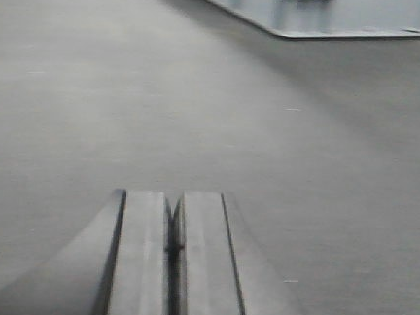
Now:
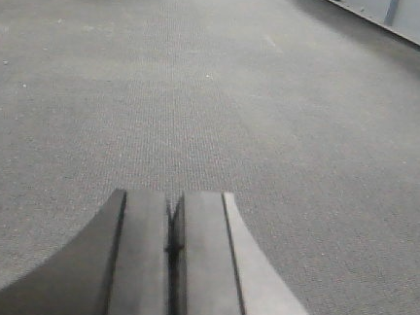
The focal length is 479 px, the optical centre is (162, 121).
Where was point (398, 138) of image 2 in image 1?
[227, 121]
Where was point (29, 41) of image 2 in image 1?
out of view
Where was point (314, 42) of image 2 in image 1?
[161, 29]
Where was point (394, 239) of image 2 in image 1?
hidden
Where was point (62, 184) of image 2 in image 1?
out of view
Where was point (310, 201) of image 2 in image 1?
hidden
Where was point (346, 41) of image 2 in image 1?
[193, 26]
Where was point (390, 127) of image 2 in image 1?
[221, 111]
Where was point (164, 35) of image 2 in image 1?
out of view
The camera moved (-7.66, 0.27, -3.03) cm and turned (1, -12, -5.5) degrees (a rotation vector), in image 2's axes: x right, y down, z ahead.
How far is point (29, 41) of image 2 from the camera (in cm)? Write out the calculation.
In image 1: out of view, so can't triangulate
Estimated depth ≈ 65.2 cm
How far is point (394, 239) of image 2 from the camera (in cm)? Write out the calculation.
In image 1: hidden, so can't triangulate
Estimated depth ≈ 34.3 cm
